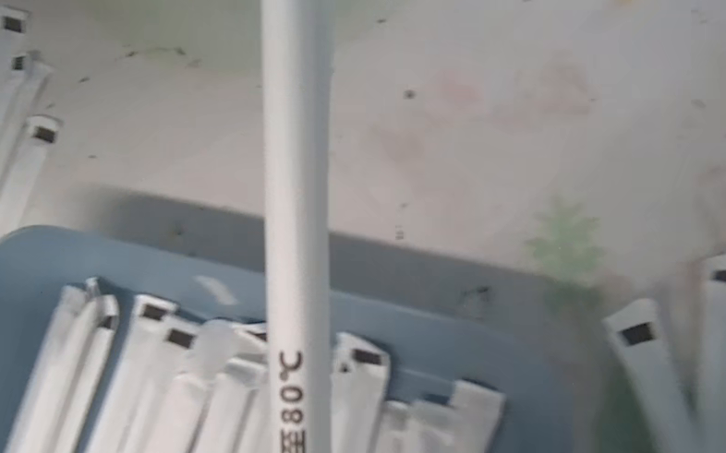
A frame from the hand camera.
which is deeper point column 314, row 361 or point column 396, row 303

point column 396, row 303

What is the direct line distance between point column 396, row 303 and point column 108, row 398, in cm? Roughly is fine.

10

please estimate depth for point column 234, row 94
(in cm) Roughly is fine.

25

distance from camera to point column 108, row 398, in cm? Roughly is fine.

20

